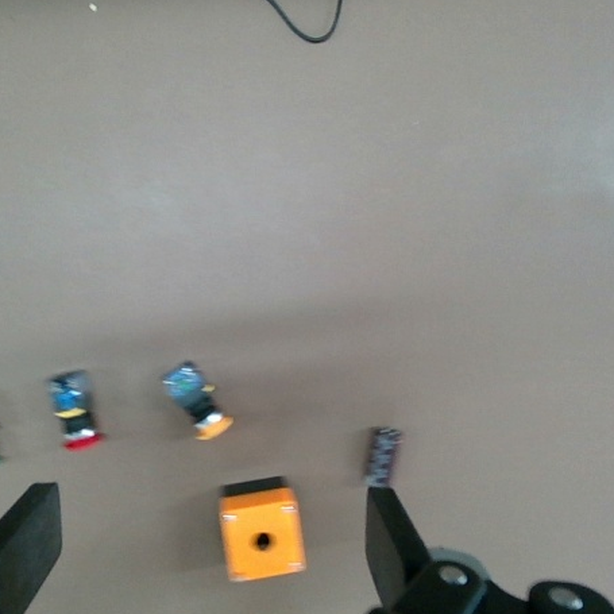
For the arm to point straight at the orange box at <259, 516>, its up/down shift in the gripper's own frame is 7.5 inches down.
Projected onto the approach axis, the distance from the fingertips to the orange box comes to 13.6 inches.
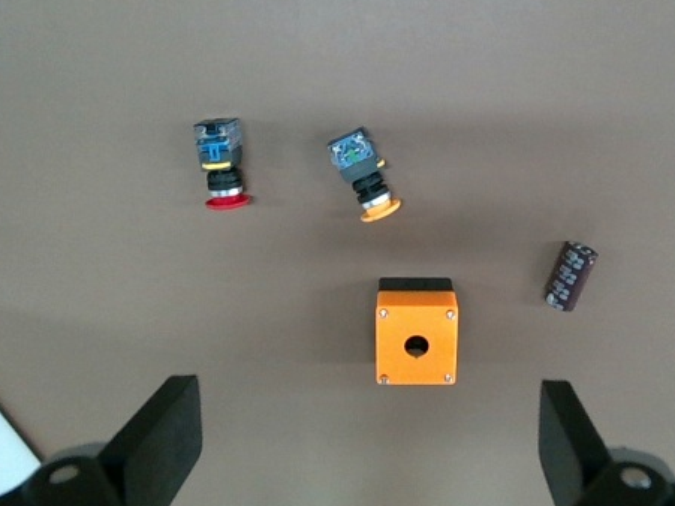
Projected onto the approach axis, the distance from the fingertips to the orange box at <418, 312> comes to 13.3 inches.
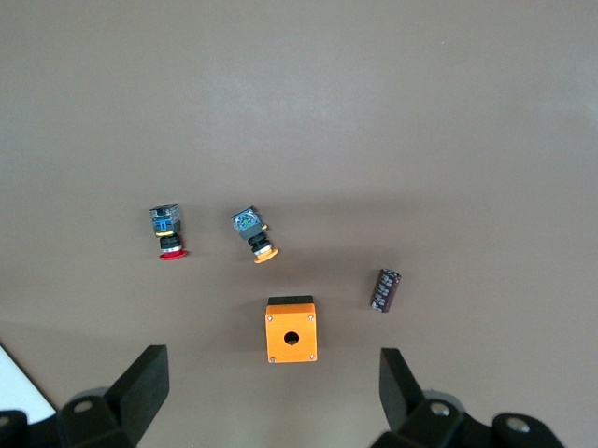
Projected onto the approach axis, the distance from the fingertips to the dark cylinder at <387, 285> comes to 14.9 inches.
